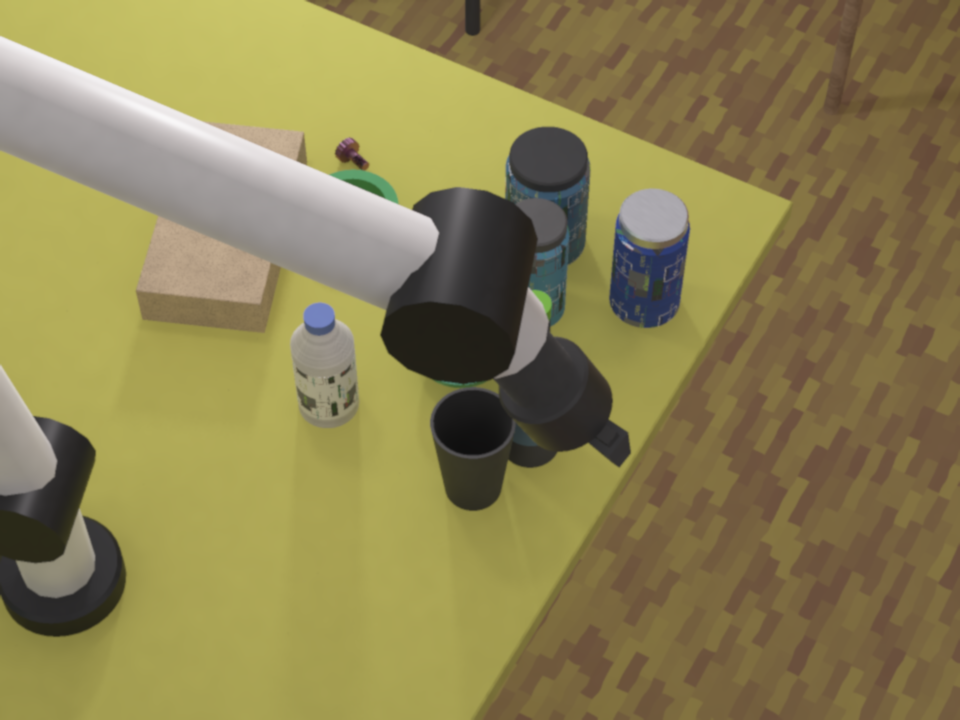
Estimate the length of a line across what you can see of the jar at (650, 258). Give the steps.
Real span ≈ 7.2 cm
Edges: (613, 255), (685, 261)
Apparent span = √((685 − 613)² + (261 − 255)²) = 72 px
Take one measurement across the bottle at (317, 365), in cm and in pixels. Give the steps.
Real span ≈ 6.0 cm
Edges: (293, 368), (355, 362)
Apparent span = √((355 − 293)² + (368 − 362)²) = 62 px
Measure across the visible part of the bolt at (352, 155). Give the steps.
Real span ≈ 4.2 cm
Edges: (340, 143), (366, 169)
Apparent span = √((366 − 340)² + (169 − 143)²) = 37 px
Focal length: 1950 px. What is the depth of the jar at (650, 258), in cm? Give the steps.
Distance = focal length × real span ÷ apparent span = 1950 × 7.2 ÷ 72 = 195.0 cm
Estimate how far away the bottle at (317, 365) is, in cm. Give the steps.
Distance = focal length × real span ÷ apparent span = 1950 × 6.0 ÷ 62 = 188.7 cm
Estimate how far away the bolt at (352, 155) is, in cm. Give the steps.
Distance = focal length × real span ÷ apparent span = 1950 × 4.2 ÷ 37 = 221.4 cm
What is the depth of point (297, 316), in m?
2.04
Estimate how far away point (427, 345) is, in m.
1.28
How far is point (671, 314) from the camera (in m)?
2.02
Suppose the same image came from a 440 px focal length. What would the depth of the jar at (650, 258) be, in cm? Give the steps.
Distance = focal length × real span ÷ apparent span = 440 × 7.2 ÷ 72 = 44.0 cm
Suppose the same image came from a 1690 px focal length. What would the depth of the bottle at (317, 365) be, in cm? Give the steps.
Distance = focal length × real span ÷ apparent span = 1690 × 6.0 ÷ 62 = 163.5 cm
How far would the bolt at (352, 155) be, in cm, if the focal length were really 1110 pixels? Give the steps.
Distance = focal length × real span ÷ apparent span = 1110 × 4.2 ÷ 37 = 126.0 cm
